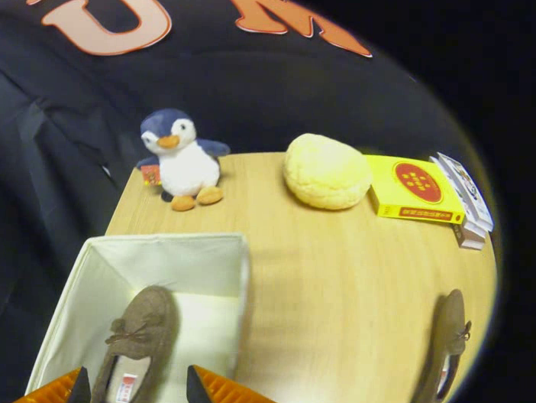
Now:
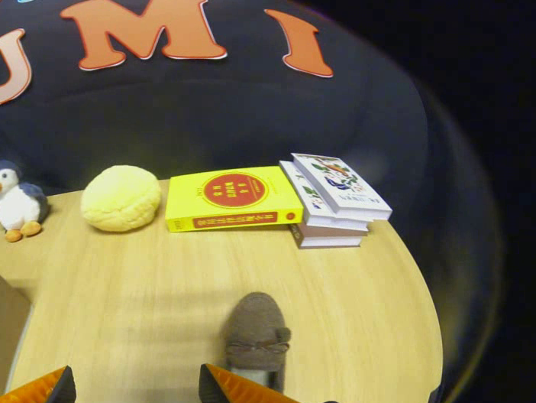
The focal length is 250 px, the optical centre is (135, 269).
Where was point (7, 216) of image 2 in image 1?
[177, 178]
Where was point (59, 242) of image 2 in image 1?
[255, 214]
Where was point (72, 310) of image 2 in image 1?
[312, 306]
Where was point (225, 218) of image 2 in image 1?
[423, 211]
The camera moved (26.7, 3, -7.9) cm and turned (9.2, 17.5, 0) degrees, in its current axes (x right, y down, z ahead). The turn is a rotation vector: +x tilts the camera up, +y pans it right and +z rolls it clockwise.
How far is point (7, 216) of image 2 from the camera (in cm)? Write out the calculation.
Match in image 1: (177, 178)
Lens distortion: too large to triangulate
Depth by eye ≈ 55.3 cm
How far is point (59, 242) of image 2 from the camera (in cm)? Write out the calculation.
Match in image 1: (255, 214)
Lens distortion: too large to triangulate
Depth by eye ≈ 55.9 cm
